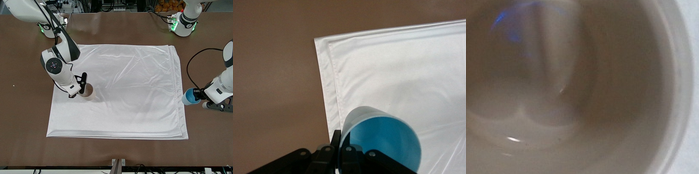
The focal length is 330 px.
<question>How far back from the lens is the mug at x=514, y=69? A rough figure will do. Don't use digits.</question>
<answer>one hundred sixty-two millimetres</answer>
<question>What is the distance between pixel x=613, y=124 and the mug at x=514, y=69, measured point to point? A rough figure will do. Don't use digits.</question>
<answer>fifty-five millimetres</answer>
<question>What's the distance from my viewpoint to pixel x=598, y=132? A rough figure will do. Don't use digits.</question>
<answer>one hundred fifty-seven millimetres</answer>
